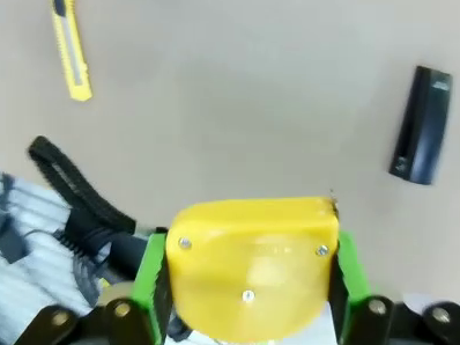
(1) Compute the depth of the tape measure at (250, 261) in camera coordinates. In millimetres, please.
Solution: about 124 millimetres
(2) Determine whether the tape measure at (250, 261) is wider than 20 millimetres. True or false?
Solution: true
